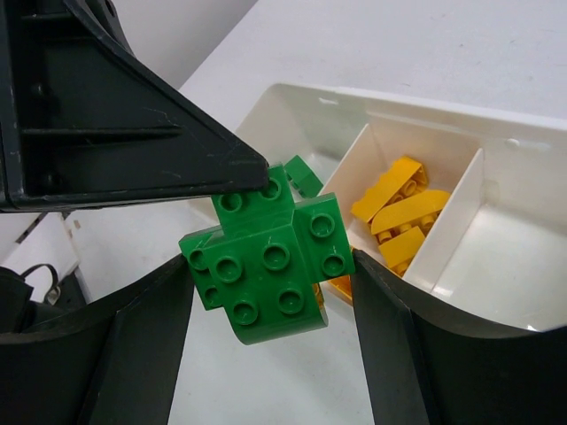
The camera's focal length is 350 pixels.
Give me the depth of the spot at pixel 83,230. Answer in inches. 21.4
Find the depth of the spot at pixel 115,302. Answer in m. 0.092
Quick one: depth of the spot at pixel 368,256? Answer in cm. 13.6
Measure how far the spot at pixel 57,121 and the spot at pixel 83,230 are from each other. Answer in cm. 49.1
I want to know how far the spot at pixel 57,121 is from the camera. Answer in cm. 11.8
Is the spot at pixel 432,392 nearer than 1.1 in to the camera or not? Nope.
